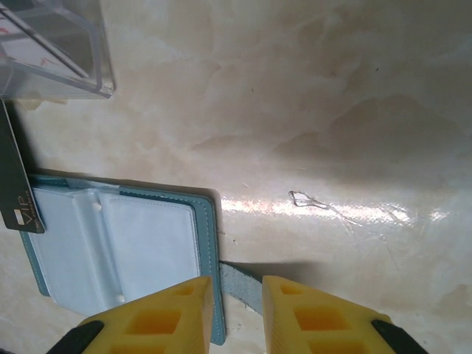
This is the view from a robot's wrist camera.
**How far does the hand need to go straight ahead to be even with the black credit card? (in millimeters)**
Roughly 96 mm ahead of the tips.

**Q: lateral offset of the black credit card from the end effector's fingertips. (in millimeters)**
Something like 145 mm to the left.

